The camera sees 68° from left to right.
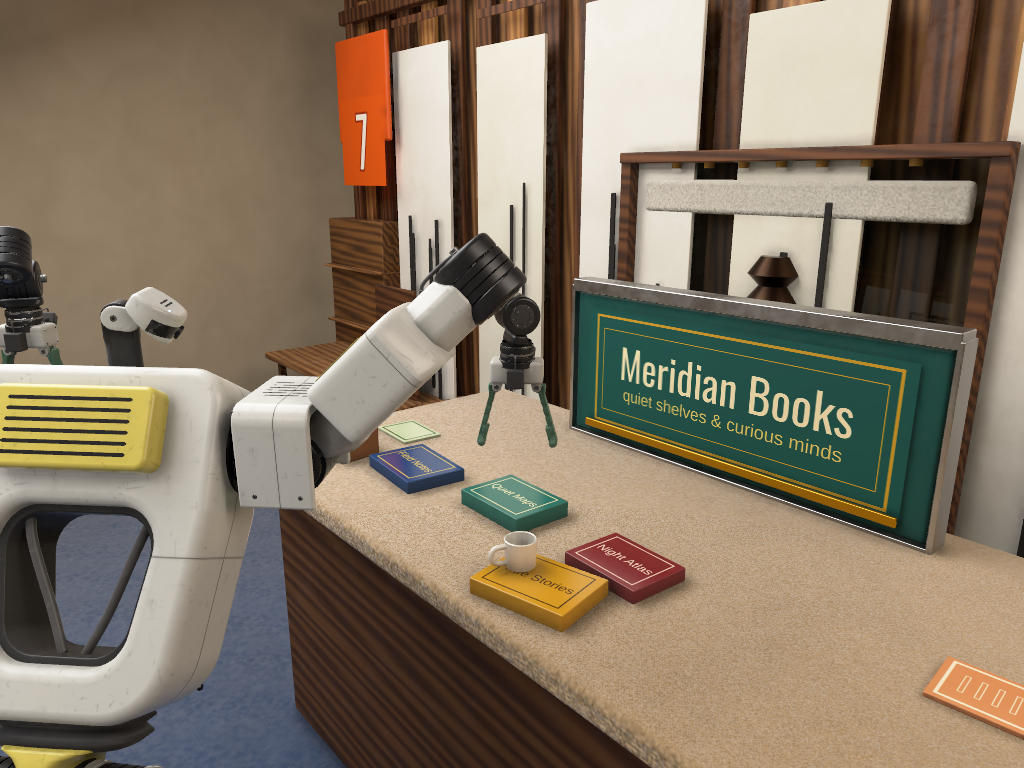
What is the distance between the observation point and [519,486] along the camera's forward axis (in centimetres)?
188.9

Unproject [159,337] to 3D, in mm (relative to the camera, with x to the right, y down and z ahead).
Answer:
(-542, -72, 1161)

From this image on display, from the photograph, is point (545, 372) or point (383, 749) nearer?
point (383, 749)

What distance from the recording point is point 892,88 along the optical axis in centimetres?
232.9

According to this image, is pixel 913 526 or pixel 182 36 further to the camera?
pixel 182 36

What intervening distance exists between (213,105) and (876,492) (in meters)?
4.669

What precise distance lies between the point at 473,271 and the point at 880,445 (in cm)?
111.9

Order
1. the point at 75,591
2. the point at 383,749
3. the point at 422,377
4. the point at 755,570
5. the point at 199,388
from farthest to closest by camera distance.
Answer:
1. the point at 75,591
2. the point at 383,749
3. the point at 755,570
4. the point at 199,388
5. the point at 422,377

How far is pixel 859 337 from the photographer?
66.23 inches

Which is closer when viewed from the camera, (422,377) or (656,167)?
(422,377)

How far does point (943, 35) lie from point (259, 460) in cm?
221.3

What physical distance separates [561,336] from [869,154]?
1709 mm

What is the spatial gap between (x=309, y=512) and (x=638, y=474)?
0.880 meters

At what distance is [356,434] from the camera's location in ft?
3.457

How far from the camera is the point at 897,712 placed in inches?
45.32

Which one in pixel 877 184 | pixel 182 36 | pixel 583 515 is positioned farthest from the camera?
pixel 182 36

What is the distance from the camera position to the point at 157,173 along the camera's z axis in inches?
186.81

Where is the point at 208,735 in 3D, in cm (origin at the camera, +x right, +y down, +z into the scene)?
(-96.1, 111.3, 239.0)

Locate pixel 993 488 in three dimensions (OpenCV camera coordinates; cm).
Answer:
(138.5, 30.1, 217.2)

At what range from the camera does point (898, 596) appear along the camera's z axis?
1471 mm

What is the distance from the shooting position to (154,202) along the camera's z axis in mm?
4768

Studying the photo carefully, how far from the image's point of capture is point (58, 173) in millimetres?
4405

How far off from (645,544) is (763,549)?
0.256 m
